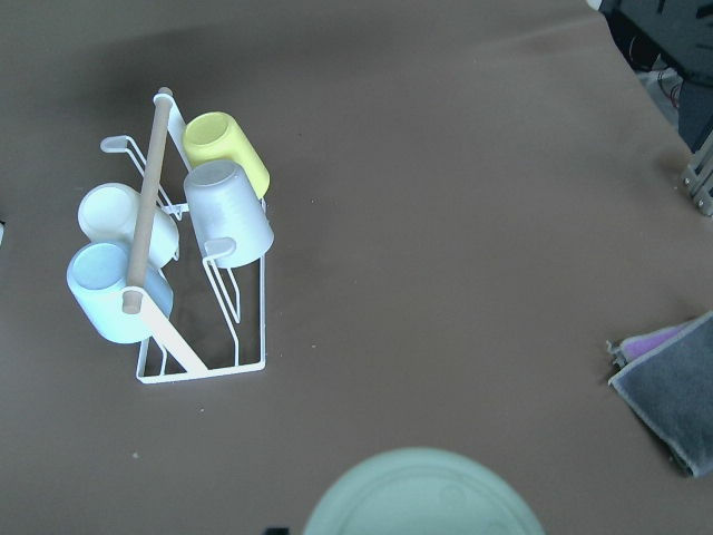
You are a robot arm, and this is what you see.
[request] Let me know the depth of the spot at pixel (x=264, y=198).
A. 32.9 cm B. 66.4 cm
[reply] B
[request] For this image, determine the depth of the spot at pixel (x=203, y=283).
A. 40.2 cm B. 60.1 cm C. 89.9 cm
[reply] B
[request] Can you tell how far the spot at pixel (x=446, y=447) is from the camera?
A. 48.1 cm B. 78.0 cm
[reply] A
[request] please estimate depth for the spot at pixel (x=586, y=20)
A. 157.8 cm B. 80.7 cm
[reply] B
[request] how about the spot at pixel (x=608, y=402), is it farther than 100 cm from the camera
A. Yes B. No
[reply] B
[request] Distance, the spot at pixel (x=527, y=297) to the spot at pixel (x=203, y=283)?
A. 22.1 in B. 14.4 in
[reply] B
